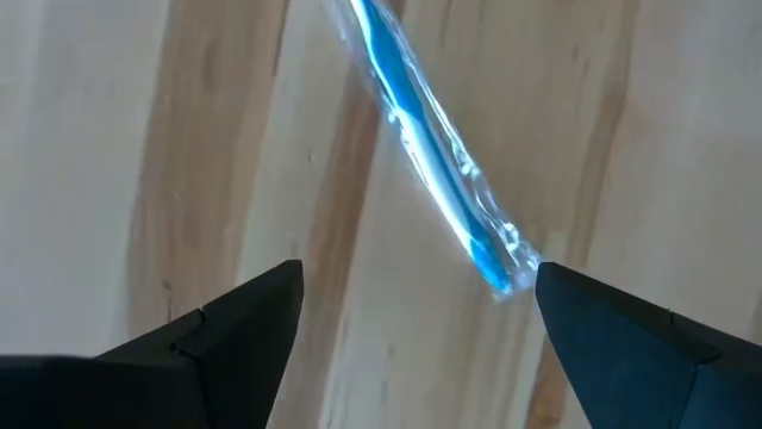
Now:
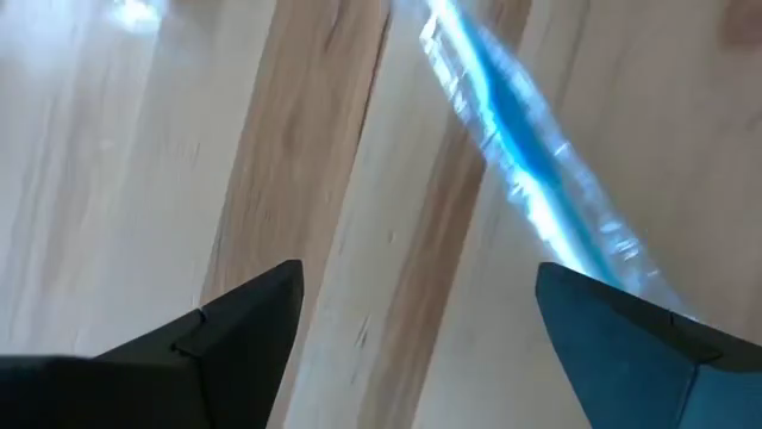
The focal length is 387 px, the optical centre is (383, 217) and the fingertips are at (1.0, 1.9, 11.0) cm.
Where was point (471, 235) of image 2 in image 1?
[377, 156]
